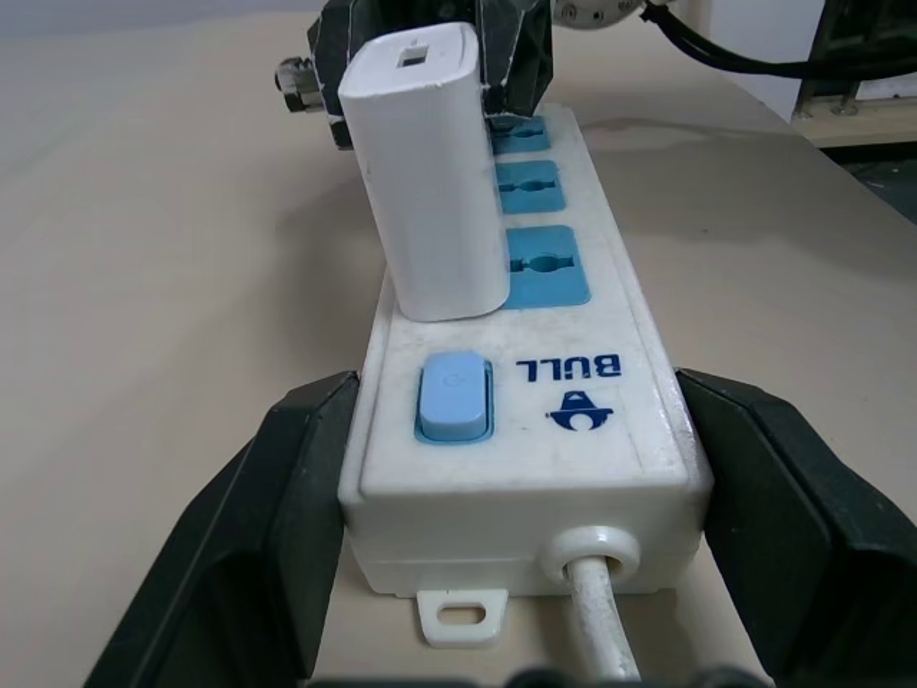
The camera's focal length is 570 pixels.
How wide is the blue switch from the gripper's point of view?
1.1 centimeters
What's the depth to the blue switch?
9.0 centimeters
